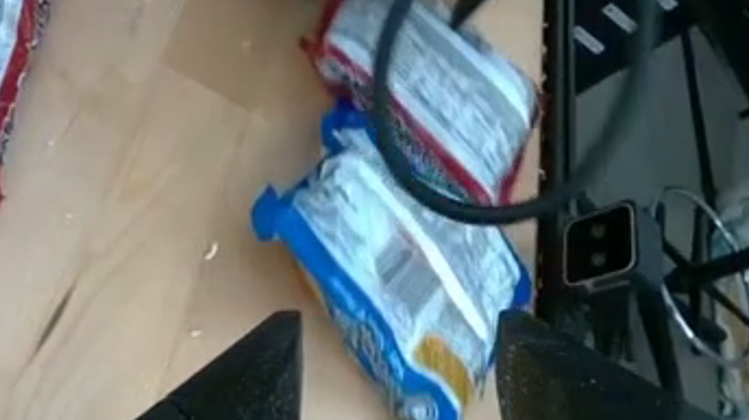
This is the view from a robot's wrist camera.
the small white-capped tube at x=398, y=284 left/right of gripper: no small white-capped tube in this image
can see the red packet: yep
